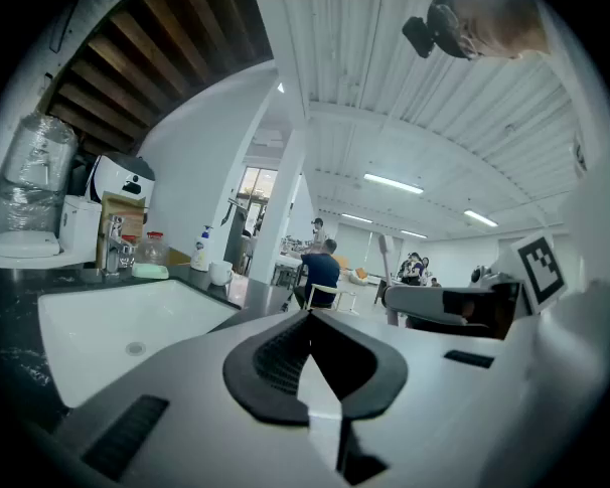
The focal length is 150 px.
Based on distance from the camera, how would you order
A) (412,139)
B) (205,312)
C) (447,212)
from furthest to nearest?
(447,212)
(412,139)
(205,312)

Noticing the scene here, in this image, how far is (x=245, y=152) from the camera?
1.063m

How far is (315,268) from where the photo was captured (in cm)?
166.3

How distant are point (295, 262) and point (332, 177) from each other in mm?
2195

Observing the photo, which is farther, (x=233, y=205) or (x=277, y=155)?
(x=277, y=155)

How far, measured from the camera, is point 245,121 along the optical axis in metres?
0.991

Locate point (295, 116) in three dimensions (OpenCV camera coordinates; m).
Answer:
(-0.129, -1.583, 1.536)

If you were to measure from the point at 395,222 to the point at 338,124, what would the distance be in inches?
114.17

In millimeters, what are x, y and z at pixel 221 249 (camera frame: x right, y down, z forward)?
(-846, 54, 1442)

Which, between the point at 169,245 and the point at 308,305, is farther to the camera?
the point at 308,305

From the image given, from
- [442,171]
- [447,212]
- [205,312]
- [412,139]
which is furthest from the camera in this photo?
[447,212]

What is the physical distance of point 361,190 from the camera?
136.63 inches

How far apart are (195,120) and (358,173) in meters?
2.883

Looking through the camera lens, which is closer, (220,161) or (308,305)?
(220,161)

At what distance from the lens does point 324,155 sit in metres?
2.635

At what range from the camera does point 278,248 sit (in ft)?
6.211

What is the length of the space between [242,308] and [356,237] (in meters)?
3.874

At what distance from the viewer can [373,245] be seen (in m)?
3.862

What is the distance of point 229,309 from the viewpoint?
0.400 metres

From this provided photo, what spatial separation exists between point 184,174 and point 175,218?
0.387 m

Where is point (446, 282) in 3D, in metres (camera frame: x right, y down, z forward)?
(4.194, 1.173, 3.444)

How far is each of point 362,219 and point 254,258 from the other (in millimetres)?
3045

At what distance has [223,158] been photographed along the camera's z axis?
99.2cm
